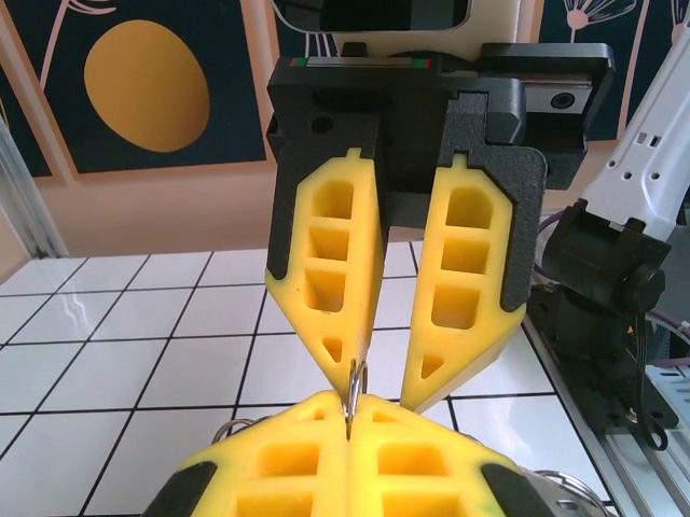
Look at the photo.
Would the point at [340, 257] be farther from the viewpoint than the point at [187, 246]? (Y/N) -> N.
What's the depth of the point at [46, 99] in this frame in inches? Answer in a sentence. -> The point at [46, 99] sits about 24.4 in away.
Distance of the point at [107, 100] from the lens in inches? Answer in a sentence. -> I'd estimate 24.5 in.
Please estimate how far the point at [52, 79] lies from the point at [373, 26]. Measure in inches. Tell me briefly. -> Looks like 26.8 in.
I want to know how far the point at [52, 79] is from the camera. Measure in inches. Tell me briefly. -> Roughly 23.9 in from the viewpoint.
